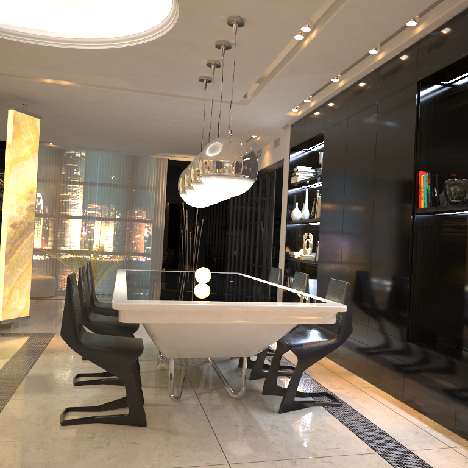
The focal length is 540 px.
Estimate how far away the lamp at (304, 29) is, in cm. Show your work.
Edge pixels: (310, 22), (295, 39)
Actual size ≈ 16.9 cm
Apparent size = √((310 − 295)² + (39 − 22)²) = 23 px
Depth = focal length × actual size ÷ apparent size = 540 × 16.9 ÷ 23 = 396.8 cm
